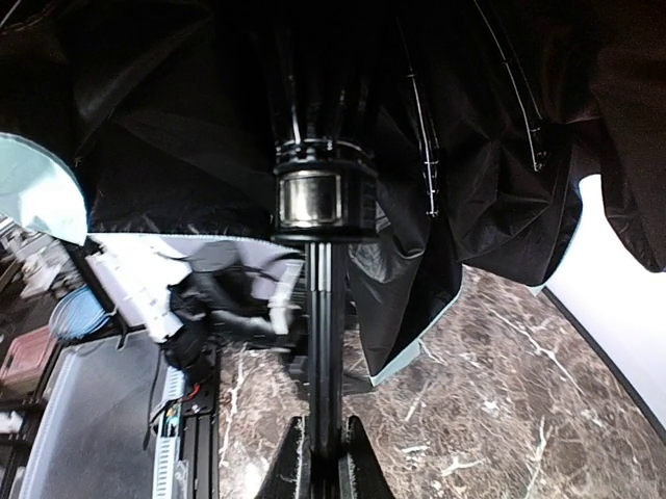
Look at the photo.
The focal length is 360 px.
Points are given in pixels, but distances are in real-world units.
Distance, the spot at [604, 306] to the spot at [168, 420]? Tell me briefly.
Estimated: 85.4 centimetres.
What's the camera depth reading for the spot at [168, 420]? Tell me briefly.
Somewhere near 59.5 centimetres.
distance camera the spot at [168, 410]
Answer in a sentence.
The camera is 61.5 centimetres from the spot at [168, 410].
